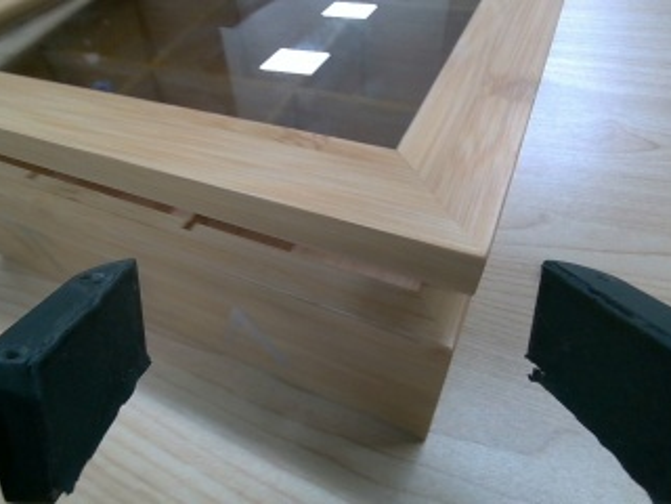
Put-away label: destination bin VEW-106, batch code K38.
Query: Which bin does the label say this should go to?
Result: The label says it should go to bin VEW-106.
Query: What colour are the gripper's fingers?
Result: The gripper's fingers are black.
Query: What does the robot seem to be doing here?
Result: Reaching for a box
Query: distance between the box located at <202, 284> and the surface at <441, 404>? A rough figure will do. Answer in a sentence.
Result: The real-world distance between the box located at <202, 284> and the surface at <441, 404> is approximately 10 cm.
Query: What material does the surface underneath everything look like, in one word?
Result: Wood
Query: I'm trying to figure out how much farther back the surface at <441, 404> is than the surface at <592, 313>. Any idea? A rough figure will do. Answer in a sentence.
Result: In this image, the surface at <441, 404> is behind the surface at <592, 313> by roughly 9 cm.
